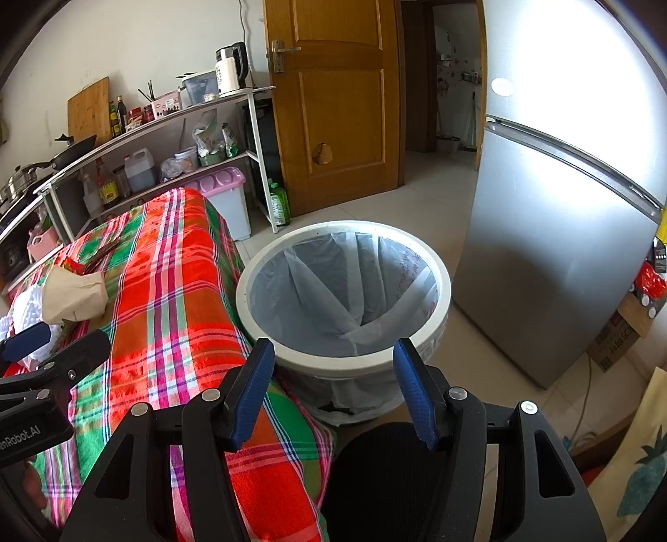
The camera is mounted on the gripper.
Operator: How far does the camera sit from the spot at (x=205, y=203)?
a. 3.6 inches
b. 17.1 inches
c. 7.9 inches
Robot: b. 17.1 inches
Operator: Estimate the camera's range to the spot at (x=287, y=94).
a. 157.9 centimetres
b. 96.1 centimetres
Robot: b. 96.1 centimetres
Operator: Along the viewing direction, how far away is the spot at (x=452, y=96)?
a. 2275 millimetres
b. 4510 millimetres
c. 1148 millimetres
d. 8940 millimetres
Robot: a. 2275 millimetres
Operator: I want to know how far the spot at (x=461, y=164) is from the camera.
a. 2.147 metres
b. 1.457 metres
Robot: a. 2.147 metres
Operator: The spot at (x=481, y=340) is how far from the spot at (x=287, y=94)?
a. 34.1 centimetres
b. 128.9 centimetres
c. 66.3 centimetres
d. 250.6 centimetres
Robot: b. 128.9 centimetres
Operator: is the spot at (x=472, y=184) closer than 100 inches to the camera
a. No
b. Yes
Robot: b. Yes
